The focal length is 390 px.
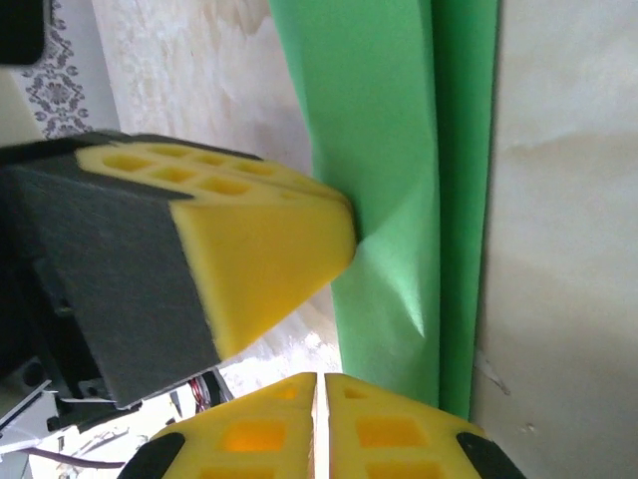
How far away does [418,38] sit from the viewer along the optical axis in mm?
68

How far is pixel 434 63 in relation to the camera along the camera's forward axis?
72 mm

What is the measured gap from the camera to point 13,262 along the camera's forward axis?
8.9cm

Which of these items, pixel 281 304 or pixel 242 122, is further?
pixel 242 122

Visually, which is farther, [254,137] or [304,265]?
[254,137]

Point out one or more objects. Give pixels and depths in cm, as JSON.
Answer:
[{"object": "paper", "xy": [389, 120], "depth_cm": 7.8}]

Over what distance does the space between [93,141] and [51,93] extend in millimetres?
601

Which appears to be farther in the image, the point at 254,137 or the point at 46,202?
the point at 254,137

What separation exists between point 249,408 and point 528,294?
0.181ft

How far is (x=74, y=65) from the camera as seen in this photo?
0.566 metres

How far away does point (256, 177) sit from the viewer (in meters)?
0.095

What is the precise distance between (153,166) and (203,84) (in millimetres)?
125

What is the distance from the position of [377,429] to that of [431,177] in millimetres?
48

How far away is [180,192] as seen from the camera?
0.252 ft

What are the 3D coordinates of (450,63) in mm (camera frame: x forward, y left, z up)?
(70, -24, 32)

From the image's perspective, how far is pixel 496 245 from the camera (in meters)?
0.073

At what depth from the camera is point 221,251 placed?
0.246 ft

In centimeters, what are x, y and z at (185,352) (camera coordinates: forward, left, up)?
(8.3, 2.8, -2.3)
